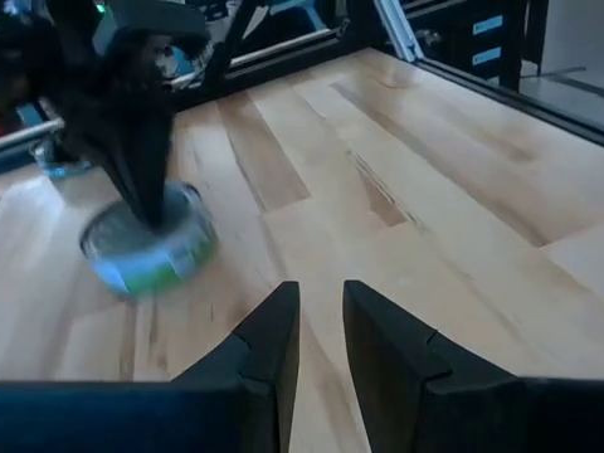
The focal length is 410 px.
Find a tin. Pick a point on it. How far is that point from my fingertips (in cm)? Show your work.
Where the fingertips would meet: pixel (326, 301), depth ≈ 11.0 cm
Tin: pixel (150, 246), depth ≈ 26.3 cm
Ahead = object depth - fingertip depth = 26.3 - 11.0 = 15.3 cm
Right of the fingertips ≈ -9.9 cm
Down from the fingertips ≈ -0.9 cm
Distance = sqrt(ahead^2 + right^2 + down^2) = sqrt(15.3^2 + (-9.9)^2 + (-0.9)^2) = 18.2 cm
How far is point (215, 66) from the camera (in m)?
0.53
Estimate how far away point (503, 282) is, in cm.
20.1
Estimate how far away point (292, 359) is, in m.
0.07
